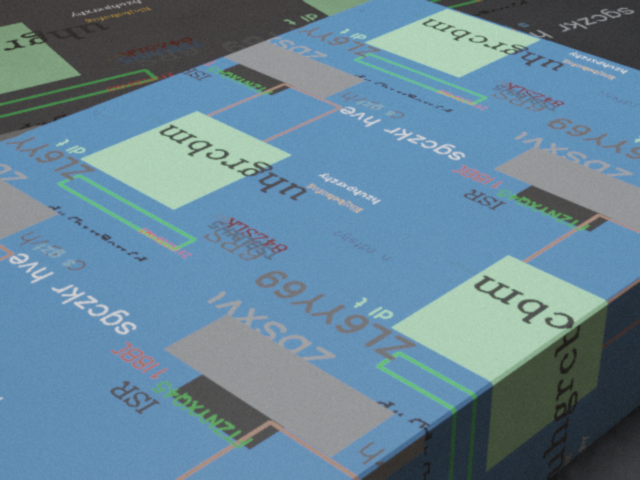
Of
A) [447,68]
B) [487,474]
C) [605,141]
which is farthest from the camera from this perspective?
[447,68]

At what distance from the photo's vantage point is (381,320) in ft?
1.101

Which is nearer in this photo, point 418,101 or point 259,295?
point 259,295

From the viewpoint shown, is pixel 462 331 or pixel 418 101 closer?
pixel 462 331

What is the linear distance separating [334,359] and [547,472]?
0.076 metres

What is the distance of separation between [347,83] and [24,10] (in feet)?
0.875

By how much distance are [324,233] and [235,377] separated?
0.072 m

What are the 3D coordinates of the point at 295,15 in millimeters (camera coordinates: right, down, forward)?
(-13, -115, 658)

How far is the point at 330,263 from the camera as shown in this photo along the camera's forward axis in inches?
14.15

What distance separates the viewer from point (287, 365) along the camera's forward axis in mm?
319

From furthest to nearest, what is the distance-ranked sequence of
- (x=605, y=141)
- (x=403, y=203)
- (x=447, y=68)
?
1. (x=447, y=68)
2. (x=605, y=141)
3. (x=403, y=203)

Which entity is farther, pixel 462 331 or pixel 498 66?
pixel 498 66

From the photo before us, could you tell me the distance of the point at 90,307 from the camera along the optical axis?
34.1 centimetres

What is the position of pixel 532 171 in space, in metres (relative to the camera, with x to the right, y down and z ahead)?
(0.067, -0.022, 0.405)

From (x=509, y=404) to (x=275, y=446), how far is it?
0.215 ft

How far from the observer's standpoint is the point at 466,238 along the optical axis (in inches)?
14.60

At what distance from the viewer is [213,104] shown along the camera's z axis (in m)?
0.448

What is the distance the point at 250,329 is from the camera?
1.090 feet

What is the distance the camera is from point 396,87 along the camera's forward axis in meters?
0.460

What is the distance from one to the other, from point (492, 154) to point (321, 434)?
0.492 feet

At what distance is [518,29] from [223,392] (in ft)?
1.245

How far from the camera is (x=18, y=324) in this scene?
335mm

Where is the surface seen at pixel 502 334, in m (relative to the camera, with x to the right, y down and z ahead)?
(0.047, 0.024, 0.330)
